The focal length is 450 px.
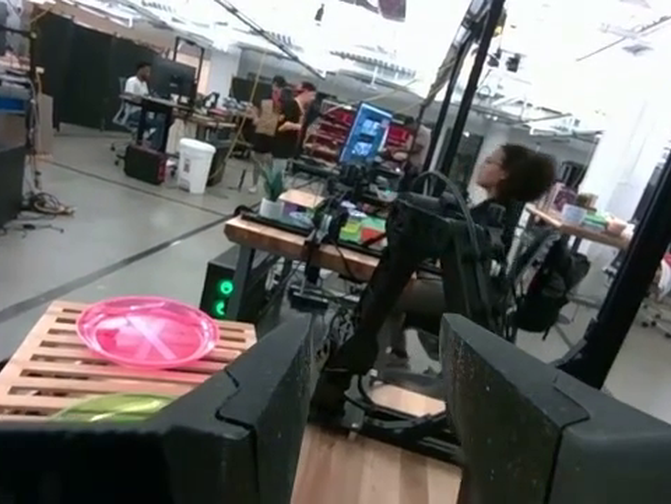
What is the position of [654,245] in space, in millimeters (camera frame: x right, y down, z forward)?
(447, -9, 621)

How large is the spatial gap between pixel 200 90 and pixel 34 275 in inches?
137.33

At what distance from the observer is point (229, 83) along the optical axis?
5454 mm

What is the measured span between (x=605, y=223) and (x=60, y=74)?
6.304 metres

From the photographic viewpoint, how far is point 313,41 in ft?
16.868

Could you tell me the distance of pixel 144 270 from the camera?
3.178 meters

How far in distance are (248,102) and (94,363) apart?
541.4 centimetres

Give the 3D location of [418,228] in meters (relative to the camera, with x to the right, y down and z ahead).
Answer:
(0.103, -0.028, 0.560)

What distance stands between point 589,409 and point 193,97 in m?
6.014

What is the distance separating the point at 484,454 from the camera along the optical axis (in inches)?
3.16

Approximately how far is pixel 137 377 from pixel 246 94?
5.458m

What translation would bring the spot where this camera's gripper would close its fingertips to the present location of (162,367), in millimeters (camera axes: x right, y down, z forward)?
(-198, 105, 378)

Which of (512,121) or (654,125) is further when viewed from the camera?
(512,121)

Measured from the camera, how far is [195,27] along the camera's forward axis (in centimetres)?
536.3

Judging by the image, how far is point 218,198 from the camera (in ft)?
18.475

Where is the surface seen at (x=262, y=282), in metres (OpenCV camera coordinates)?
(-0.383, 0.158, 2.376)

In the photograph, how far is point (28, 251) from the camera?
3021 millimetres

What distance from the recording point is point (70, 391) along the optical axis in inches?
16.68

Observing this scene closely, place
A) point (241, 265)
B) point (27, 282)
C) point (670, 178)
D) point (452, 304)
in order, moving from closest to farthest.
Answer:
point (452, 304) < point (670, 178) < point (241, 265) < point (27, 282)

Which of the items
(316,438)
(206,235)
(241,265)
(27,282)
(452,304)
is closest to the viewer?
(452,304)

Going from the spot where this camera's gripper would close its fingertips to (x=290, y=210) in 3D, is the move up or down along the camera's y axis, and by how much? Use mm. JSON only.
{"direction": "up", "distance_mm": 217}

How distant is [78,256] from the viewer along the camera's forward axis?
3147 millimetres

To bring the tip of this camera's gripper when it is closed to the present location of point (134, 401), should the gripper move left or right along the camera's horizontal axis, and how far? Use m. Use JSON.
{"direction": "left", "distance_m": 0.199}

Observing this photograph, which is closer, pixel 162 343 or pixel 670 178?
pixel 162 343

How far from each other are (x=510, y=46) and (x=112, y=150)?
523.9 centimetres

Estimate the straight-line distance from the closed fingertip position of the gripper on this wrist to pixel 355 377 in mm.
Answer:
760

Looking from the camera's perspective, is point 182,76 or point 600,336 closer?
point 600,336
